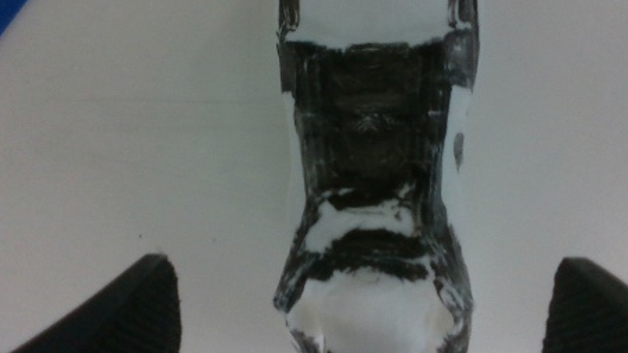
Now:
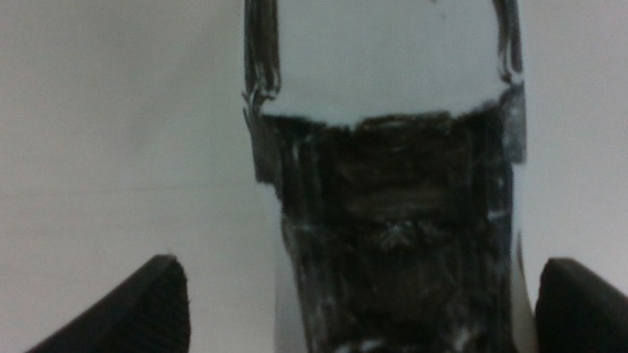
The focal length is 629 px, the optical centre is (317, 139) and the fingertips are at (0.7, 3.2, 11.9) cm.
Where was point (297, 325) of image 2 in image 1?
[301, 179]
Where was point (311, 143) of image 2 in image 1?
[316, 59]
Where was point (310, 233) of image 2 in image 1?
[311, 118]
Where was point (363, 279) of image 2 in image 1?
[344, 150]
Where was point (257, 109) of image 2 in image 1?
[283, 38]
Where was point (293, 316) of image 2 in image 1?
[299, 174]
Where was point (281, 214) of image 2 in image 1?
[294, 107]
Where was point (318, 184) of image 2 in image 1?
[319, 87]
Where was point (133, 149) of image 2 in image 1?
[196, 73]
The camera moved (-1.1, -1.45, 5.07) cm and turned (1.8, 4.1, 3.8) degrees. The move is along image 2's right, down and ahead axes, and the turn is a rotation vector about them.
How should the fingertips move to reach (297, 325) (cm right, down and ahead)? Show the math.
Match in image 1: (301, 179)
Lens distortion: small
Corrected for the turn = (301, 179) rotated by (-1.8, -4.1, -3.8) degrees = (259, 202)
Parallax in y = 202 - 325 = -123 px
Pixels from centre = 202 - 139 = 63 px
Depth = (focal length · move down - pixels from centre · move ahead) / parallax = (629 · (-1.45) - 63 · 5.07) / (-123) = (-912.05 - 319.41) / (-123) = -1231.46 / (-123) = 10.0 cm
Right of the camera = (x - centre x) · depth / focal length = (297 - 317) · 10.0 / 629 = -0.3 cm
Down from the camera = (y - centre y) · depth / focal length = (325 - 139) · 10.0 / 629 = 3.0 cm
From the fingertips = (right, down, depth) - fingertips = (-0.3, 3.0, 10.0) - (0.7, 3.2, 11.9) = (-1.0, -0.2, -1.9) cm
Is that point where the fingertips would close? yes
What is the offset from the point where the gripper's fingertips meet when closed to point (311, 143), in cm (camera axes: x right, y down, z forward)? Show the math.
Match in image 1: (316, 59)
Lens distortion: small
Corrected for the turn = (316, 59) rotated by (-1.8, -4.1, -3.8) degrees = (266, 81)
Parallax in y = 81 - 143 = -62 px
Pixels from centre = 81 - 139 = -58 px
Depth = (focal length · move down - pixels from centre · move ahead) / parallax = (629 · (-1.45) - (-58) · 5.07) / (-62) = (-912.05 - (-294.06)) / (-62) = -617.99 / (-62) = 10.0 cm
Right of the camera = (x - centre x) · depth / focal length = (311 - 317) · 10.0 / 629 = -0.1 cm
Down from the camera = (y - centre y) · depth / focal length = (143 - 139) · 10.0 / 629 = 0.1 cm
From the fingertips = (right, down, depth) - fingertips = (-0.1, 0.1, 10.0) - (0.7, 3.2, 11.9) = (-0.8, -3.1, -1.9) cm
Is that point where the fingertips would close? no
